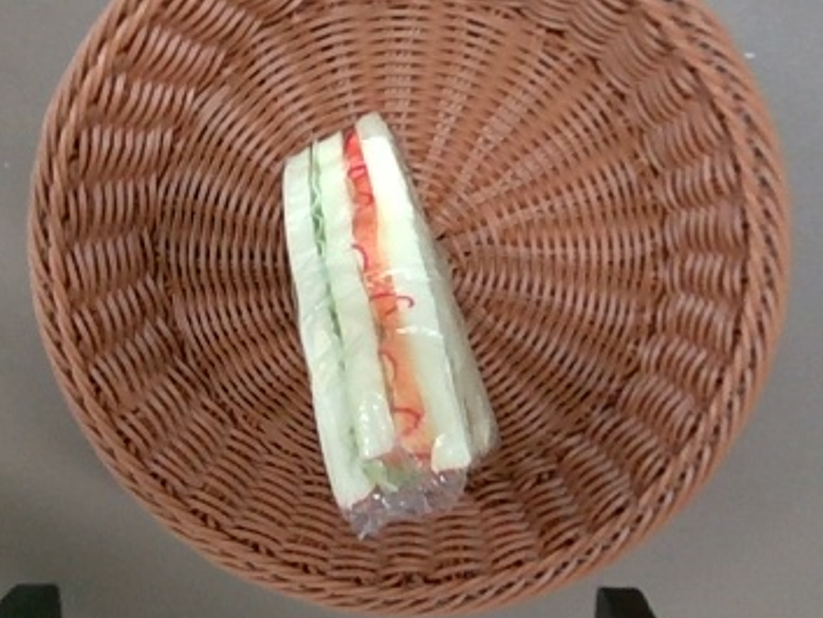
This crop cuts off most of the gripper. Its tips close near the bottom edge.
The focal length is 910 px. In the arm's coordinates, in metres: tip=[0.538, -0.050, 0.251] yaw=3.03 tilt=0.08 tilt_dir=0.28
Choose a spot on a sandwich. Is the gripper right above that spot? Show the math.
Sandwich: at (378, 334)
Going straight down, the gripper lands at: (392, 389)
Offset right in the image ≈ -0.006 m
Offset up in the image ≈ 0.014 m
Image right, in the arm's axes = (cos(yaw), sin(yaw)) = (cos(3.03), sin(3.03)) = (-0.994, 0.111)
Image up, in the arm's axes = (-sin(yaw), cos(yaw)) = (-0.111, -0.994)
Move = offset right × image right + offset up × image up = -0.006 × (-0.994, 0.111) + 0.014 × (-0.111, -0.994) = (0.004, -0.015) m
Target = tip + move = (0.538, -0.050) + (0.004, -0.015) = (0.542, -0.065) m
Length of the move = √(0.004² + (-0.015)²) = 0.016 m
Lined up (within 0.02 m)? 0.016 < 0.02, so yes
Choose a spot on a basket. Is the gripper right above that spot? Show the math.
Basket: at (120, 206)
Going straight down, the gripper lands at: (392, 389)
Offset right in the image ≈ -0.120 m
Offset up in the image ≈ 0.053 m
Image right, in the arm's axes = (cos(yaw), sin(yaw)) = (cos(3.03), sin(3.03)) = (-0.994, 0.111)
Image up, in the arm's axes = (-sin(yaw), cos(yaw)) = (-0.111, -0.994)
Move = offset right × image right + offset up × image up = -0.120 × (-0.994, 0.111) + 0.053 × (-0.111, -0.994) = (0.113, -0.066) m
Target = tip + move = (0.538, -0.050) + (0.113, -0.066) = (0.651, -0.116) m
Length of the move = √(0.113² + (-0.066)²) = 0.131 m
Lined up (within 0.02 m)? 0.131 ≥ 0.02, so no
